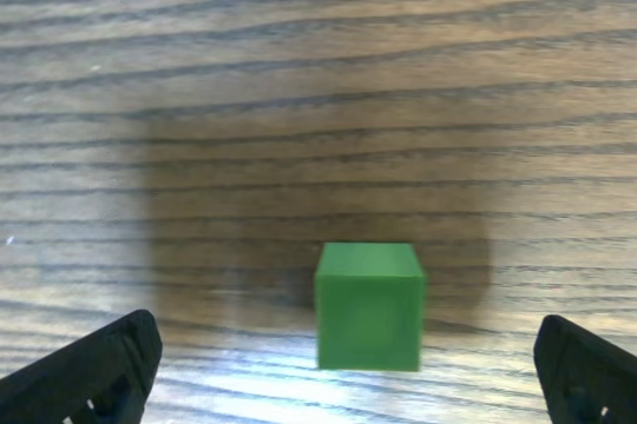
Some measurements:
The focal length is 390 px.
Query: How far does the green cube lie from the point of view of this shot (cm)?
Result: I'd say 9.7 cm.
Query: What two moves in the plane perpendicular to the gripper's axis would put the TCP in line with the green cube (cm)?
Result: Move 0.6 cm to the right and 0.9 cm up to align with the green cube.
